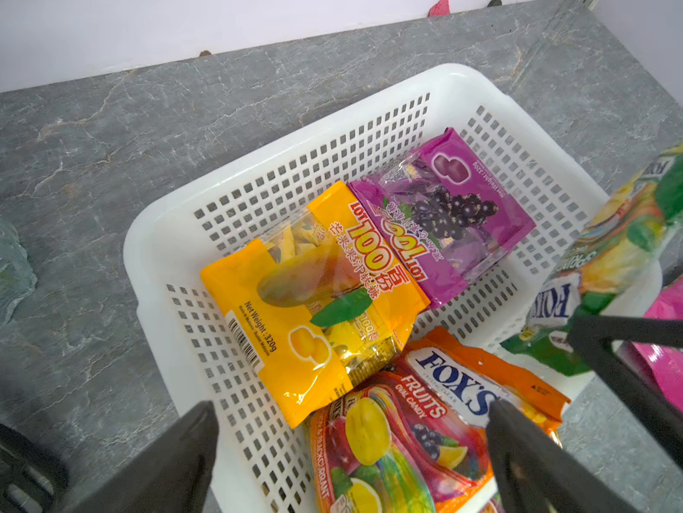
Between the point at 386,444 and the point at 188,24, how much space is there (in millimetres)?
492

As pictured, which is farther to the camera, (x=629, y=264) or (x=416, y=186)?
(x=416, y=186)

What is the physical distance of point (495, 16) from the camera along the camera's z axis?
1.648 ft

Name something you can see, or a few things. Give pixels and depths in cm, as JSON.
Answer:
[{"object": "basket", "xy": [290, 146], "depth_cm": 23.8}, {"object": "purple grape bag", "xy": [446, 212], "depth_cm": 27.0}, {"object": "grey tabletop", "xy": [68, 133], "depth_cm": 34.3}, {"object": "yellow bag", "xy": [299, 311], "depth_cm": 22.4}]

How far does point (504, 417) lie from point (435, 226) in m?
0.20

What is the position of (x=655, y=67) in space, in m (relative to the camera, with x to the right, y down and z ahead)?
(0.551, -0.311, 0.486)

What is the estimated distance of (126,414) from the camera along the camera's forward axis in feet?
0.84

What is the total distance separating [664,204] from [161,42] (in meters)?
0.52

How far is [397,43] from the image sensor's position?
1.481 feet

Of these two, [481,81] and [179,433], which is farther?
[481,81]

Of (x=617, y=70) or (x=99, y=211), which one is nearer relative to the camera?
(x=99, y=211)

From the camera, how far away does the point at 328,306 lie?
0.23 m

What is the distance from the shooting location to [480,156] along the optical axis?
0.31m

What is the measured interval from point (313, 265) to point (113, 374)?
0.21 m

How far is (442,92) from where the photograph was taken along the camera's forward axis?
11.59 inches

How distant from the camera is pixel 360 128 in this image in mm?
270

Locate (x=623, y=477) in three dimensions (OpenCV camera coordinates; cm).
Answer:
(26.9, 19.7, 26.9)

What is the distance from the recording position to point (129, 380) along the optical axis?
264mm
